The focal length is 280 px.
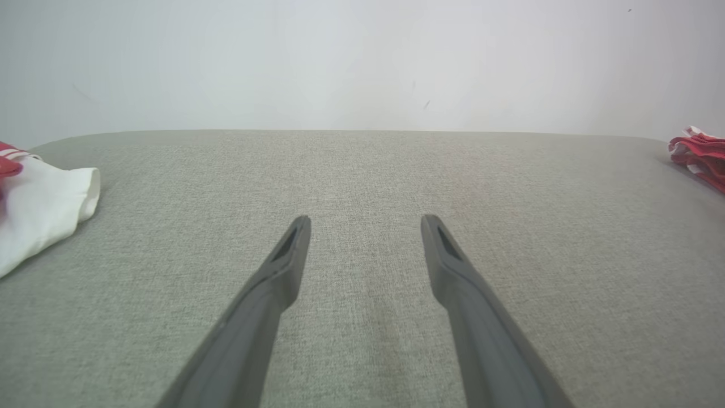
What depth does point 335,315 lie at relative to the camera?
153mm

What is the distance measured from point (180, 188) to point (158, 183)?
1.03 inches

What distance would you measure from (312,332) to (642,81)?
0.889m

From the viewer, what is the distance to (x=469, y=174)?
28.2 cm

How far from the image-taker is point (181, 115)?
47.2 centimetres

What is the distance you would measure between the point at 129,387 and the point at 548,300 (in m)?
0.235

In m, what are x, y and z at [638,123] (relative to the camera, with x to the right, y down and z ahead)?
(0.695, -0.238, 0.655)

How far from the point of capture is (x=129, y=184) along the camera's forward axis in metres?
0.237

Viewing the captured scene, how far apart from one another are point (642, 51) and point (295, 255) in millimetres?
864

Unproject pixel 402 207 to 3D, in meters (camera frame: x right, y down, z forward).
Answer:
(0.033, -0.008, 0.227)

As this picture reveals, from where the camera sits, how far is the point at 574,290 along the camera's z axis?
17.8 centimetres

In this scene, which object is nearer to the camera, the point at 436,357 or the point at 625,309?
the point at 436,357

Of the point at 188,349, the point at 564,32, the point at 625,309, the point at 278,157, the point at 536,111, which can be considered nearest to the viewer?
the point at 188,349

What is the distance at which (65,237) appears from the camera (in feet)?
0.590

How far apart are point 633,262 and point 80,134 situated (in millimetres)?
776

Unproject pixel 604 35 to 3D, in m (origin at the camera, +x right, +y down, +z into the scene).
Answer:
(0.485, -0.368, 0.519)

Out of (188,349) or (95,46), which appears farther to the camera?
(95,46)

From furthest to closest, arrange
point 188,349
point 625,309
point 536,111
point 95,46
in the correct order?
point 536,111
point 95,46
point 625,309
point 188,349

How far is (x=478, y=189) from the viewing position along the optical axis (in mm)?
259

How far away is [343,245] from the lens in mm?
191

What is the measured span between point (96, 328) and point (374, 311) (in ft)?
0.497

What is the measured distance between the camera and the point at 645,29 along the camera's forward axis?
1.721 ft

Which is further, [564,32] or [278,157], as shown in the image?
[564,32]
